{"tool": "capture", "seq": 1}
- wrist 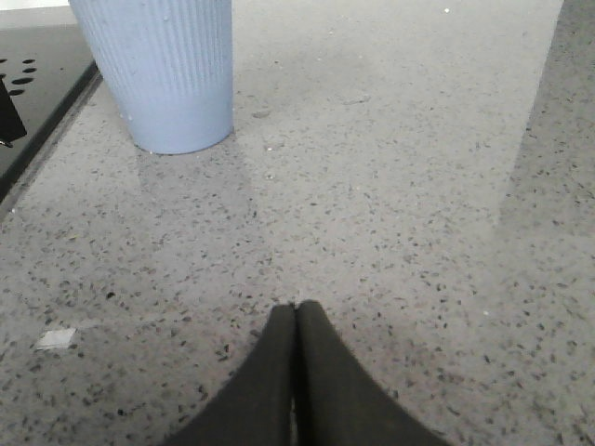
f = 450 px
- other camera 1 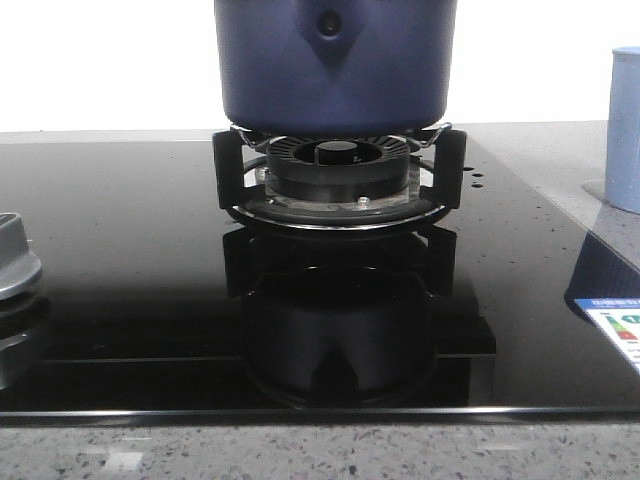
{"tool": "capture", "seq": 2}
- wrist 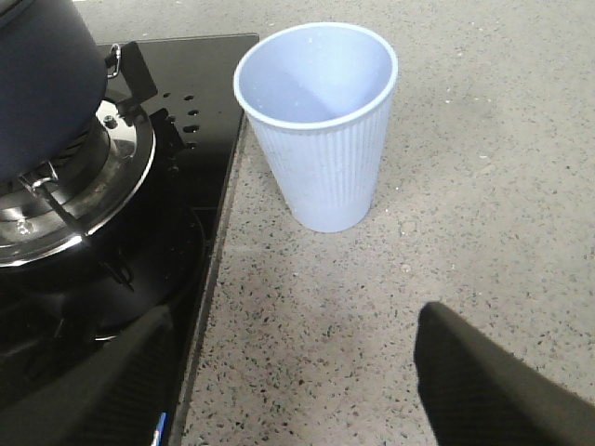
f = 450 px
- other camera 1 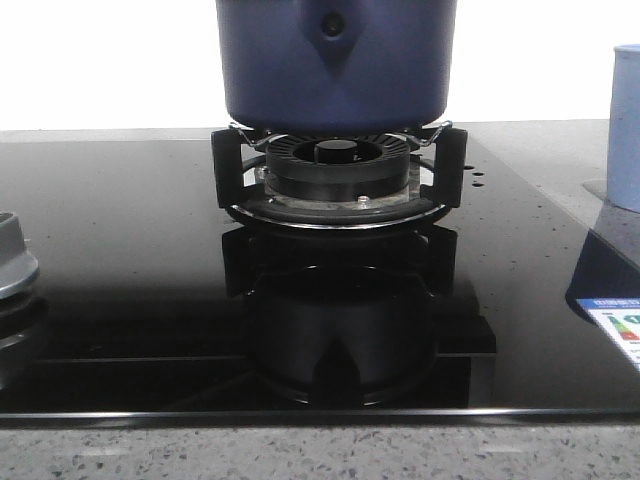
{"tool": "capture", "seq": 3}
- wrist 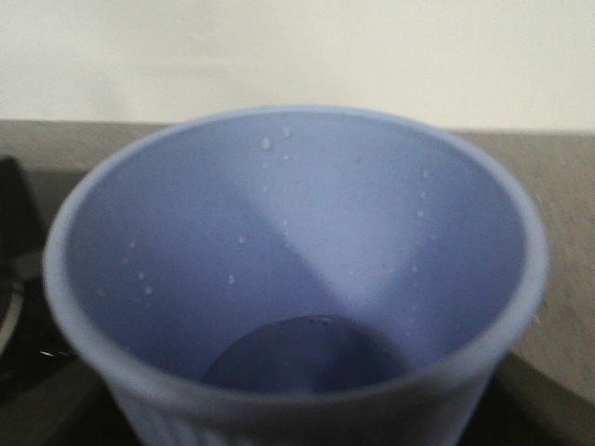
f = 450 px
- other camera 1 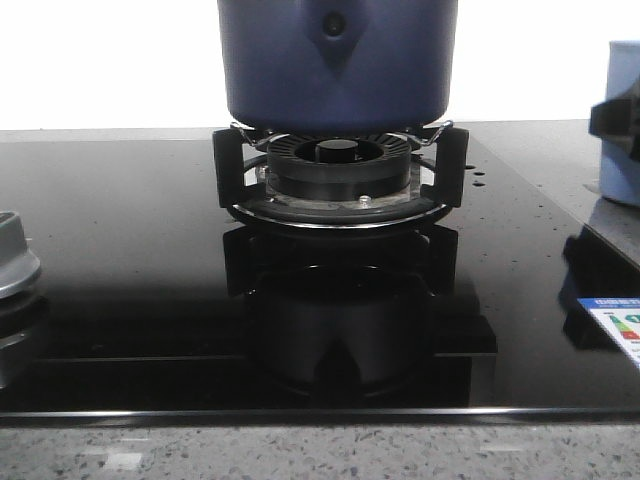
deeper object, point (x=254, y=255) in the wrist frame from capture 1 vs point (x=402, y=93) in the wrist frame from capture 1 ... Point (x=402, y=93) in the wrist frame from capture 1
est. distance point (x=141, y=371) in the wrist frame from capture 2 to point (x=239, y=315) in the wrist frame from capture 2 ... 18 cm
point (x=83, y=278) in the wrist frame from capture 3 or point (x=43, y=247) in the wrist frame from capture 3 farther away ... Point (x=43, y=247) in the wrist frame from capture 3
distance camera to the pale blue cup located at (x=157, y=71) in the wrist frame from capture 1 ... 21 cm
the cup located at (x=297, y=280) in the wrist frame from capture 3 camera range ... 13 cm
